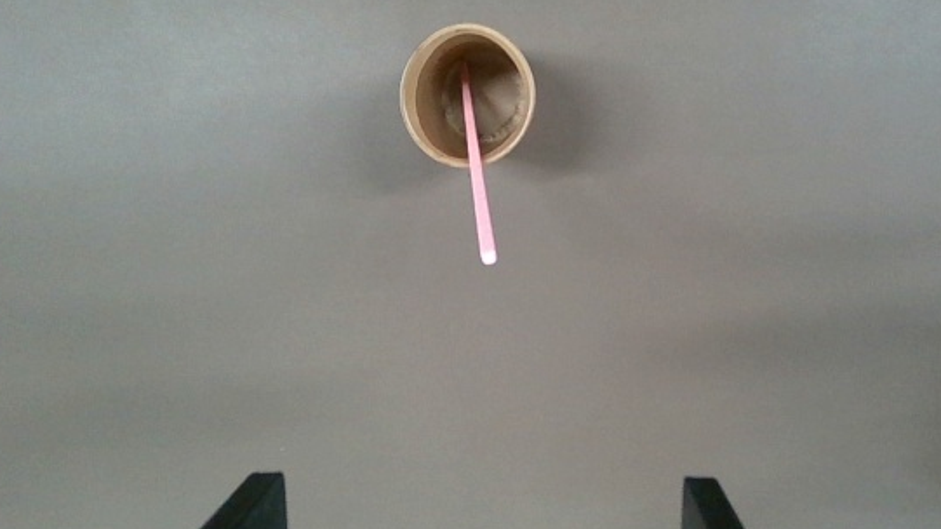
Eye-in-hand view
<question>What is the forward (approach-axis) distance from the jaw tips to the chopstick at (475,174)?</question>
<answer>22.9cm in the pointing direction.</answer>
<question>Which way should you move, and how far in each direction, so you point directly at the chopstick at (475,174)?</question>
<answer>2.1cm left and 7.4cm up to line up with the chopstick at (475,174).</answer>
